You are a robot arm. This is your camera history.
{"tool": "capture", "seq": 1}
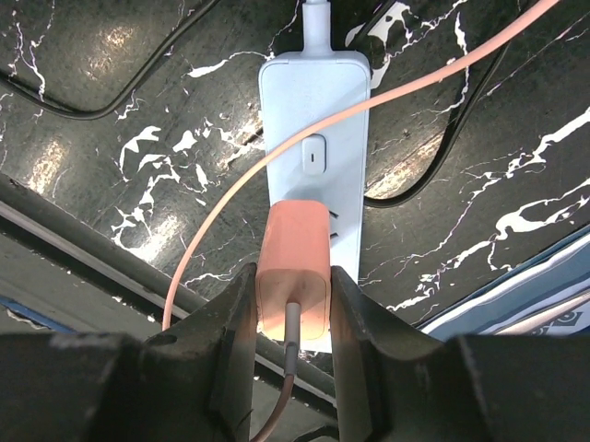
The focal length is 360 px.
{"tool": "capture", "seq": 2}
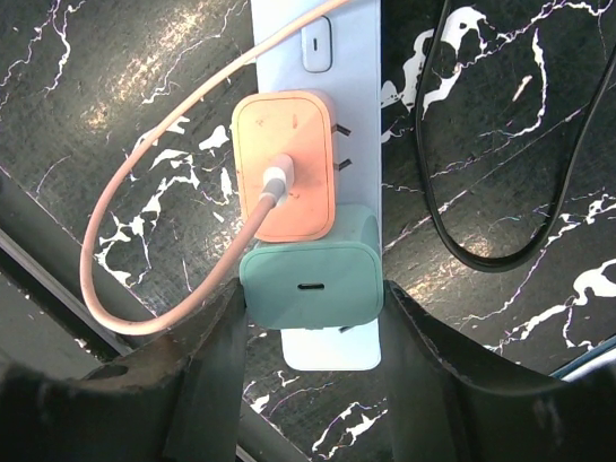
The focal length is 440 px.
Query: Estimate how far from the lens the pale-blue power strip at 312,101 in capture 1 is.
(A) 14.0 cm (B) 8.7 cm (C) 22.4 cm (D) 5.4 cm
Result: A
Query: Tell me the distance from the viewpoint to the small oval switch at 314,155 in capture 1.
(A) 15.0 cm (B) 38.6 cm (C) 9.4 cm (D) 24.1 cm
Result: A
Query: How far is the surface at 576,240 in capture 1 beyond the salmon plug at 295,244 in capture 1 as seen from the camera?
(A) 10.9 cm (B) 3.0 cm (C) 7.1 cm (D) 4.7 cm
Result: C
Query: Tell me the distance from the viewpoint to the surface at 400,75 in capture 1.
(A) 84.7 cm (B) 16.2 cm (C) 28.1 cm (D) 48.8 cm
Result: B
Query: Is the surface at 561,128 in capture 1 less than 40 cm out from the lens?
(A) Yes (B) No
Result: A
